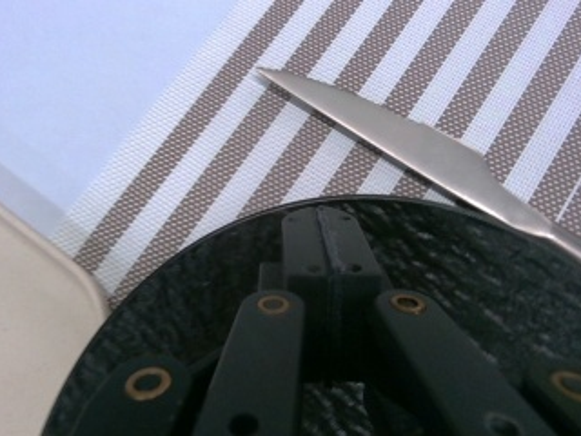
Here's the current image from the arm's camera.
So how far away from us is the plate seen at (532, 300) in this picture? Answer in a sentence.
The depth is 4.9 inches.
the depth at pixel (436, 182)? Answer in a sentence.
It's roughly 6.1 inches from the lens.
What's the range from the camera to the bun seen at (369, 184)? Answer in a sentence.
I don't see a bun.
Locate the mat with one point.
(442, 75)
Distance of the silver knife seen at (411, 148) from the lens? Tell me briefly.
About 6.2 inches.
